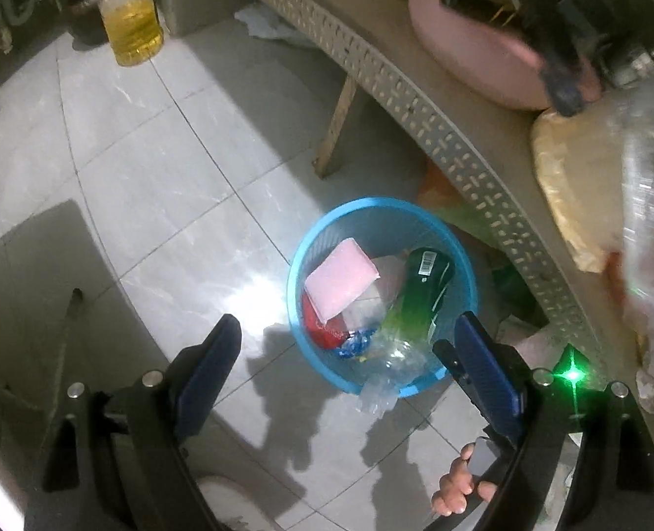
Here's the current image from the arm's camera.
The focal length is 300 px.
Say the depth of the perforated grey table at <396, 87>. Round it.
Around 27 cm

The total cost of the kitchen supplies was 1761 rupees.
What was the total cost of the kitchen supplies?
The kitchen supplies cost 1761 rupees in total.

Find which of the spot at <295, 452> and the pink basin at <475, 42> lies farther from the camera.
The spot at <295, 452>

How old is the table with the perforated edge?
Can't tell from the photo.

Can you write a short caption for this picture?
Black gripper jaws reach toward a blue waste basket on a tiled floor.

Is the pink sponge at <342, 286> nearer to the point the photo was taken from than the spot at <148, 213>? (yes/no)
Yes

What's the depth to the spot at <456, 151>? Round it.
Around 26 cm

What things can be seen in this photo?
A blue basket holding a green bottle and other litter, a table with a perforated edge, a container of yellow liquid, a tiled floor, black gripper jaws and some fingers.

